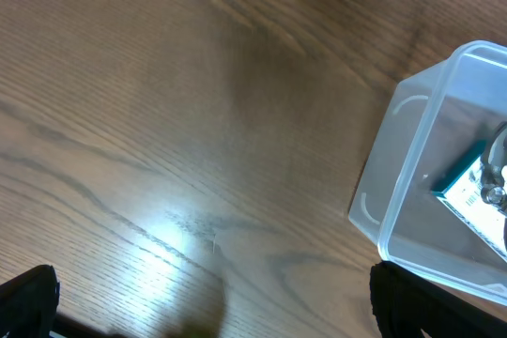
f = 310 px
**Question:** What lateral correction lines the TCP up with the container at [452, 102]?
**Answer:** Around 24.4 centimetres right.

**Question:** Tell me whether the jaws would still fall short of the container at [452, 102] once pushed 10 centimetres along their axis.
**Answer:** Yes.

